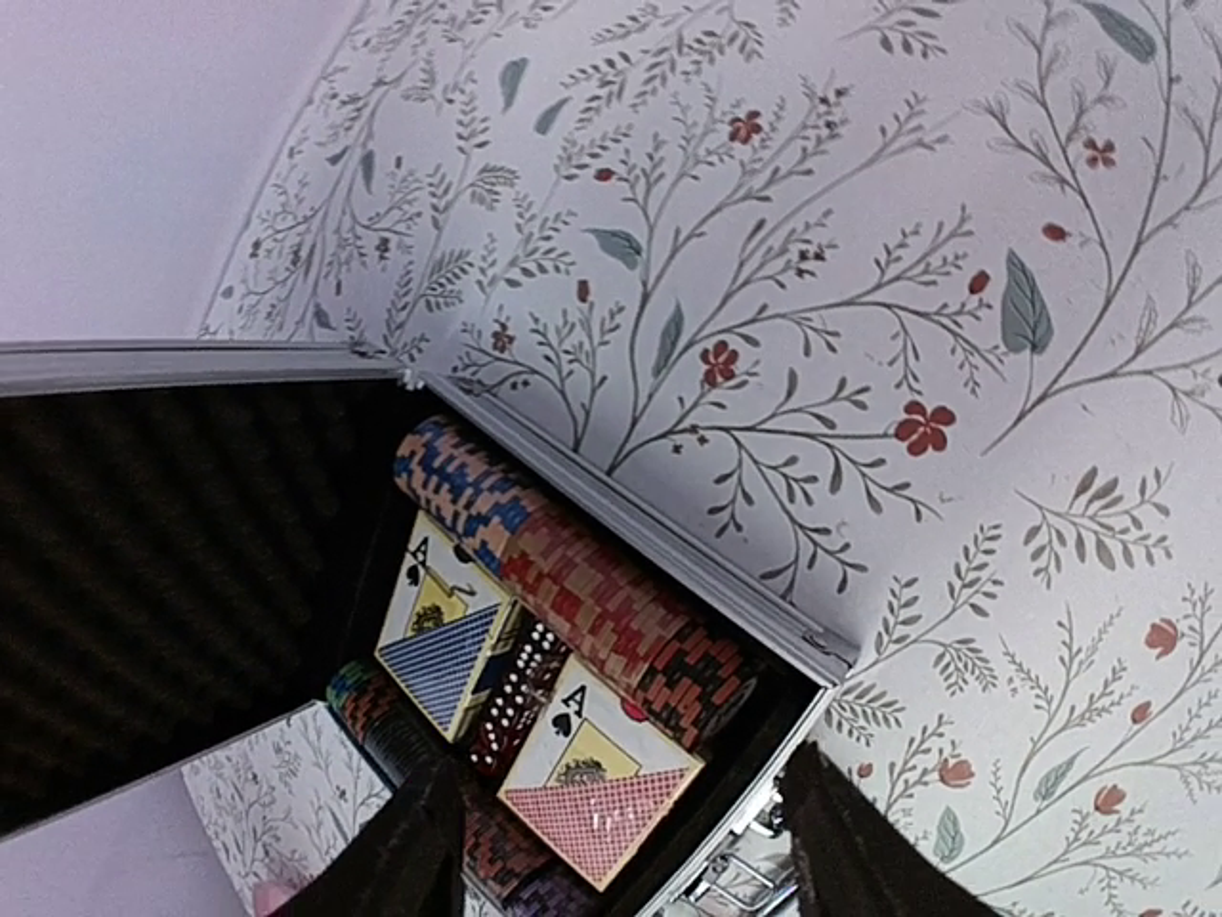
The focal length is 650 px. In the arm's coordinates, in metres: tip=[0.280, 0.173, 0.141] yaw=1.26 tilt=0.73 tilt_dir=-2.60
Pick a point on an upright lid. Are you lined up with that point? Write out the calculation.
Upright lid: at (172, 574)
Going straight down, the gripper lands at: (846, 611)
Gap right in the image: about -0.217 m
Gap up in the image: about 0.011 m
Image right, in the arm's axes = (cos(yaw), sin(yaw)) = (cos(1.26), sin(1.26)) = (0.306, 0.952)
Image up, in the arm's axes = (-sin(yaw), cos(yaw)) = (-0.952, 0.306)
Move = gap right * image right + gap up * image up = -0.217 * (0.306, 0.952) + 0.011 * (-0.952, 0.306) = (-0.077, -0.203) m
Target = tip + move = (0.280, 0.173) + (-0.077, -0.203) = (0.203, -0.030) m
Distance to move = sqrt((-0.077)^2 + (-0.203)^2) = 0.217 m
Lined up (within 0.02 m)? 0.217 >= 0.02, so no
